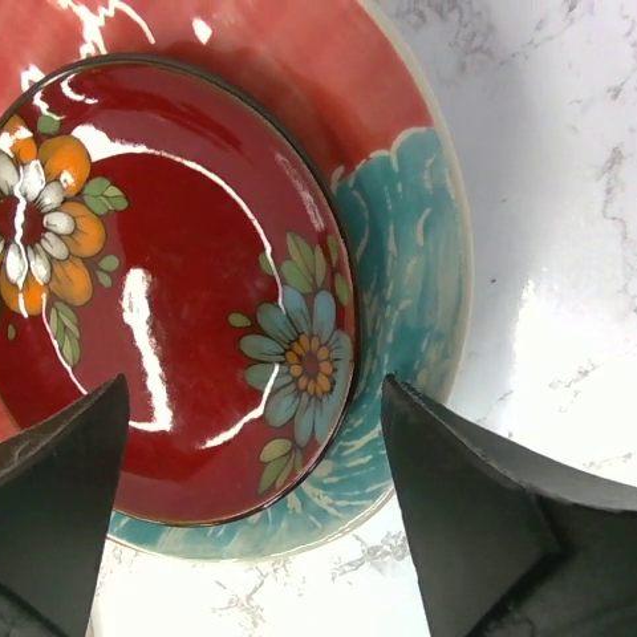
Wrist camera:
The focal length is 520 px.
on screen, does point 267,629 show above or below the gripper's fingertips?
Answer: Below.
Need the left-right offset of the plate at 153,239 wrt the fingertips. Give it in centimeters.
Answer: Left 3.5 cm.
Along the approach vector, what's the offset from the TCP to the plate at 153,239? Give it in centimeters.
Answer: 5.6 cm.
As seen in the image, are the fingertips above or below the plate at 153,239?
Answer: Below.
